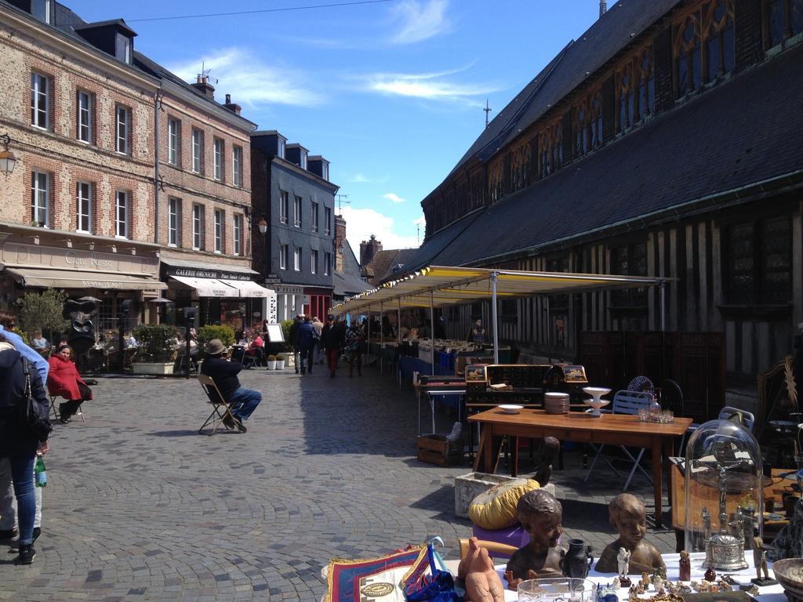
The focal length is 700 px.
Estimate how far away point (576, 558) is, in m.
2.814
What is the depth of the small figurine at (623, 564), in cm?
272.5
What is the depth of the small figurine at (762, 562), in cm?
262.9
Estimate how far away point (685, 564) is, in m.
2.736
